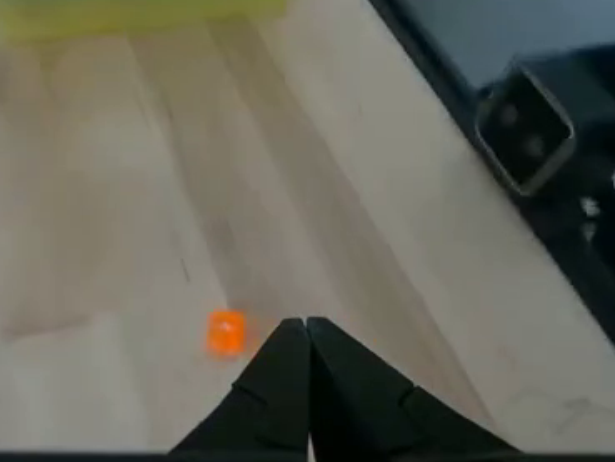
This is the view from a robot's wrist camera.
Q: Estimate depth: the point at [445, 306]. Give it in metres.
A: 0.232 metres
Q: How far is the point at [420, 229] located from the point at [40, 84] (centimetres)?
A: 20.5 centimetres
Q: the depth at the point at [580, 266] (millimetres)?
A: 248 millimetres
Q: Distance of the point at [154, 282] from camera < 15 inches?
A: yes
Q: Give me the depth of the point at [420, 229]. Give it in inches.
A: 9.8 inches
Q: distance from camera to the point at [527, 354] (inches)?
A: 8.9 inches
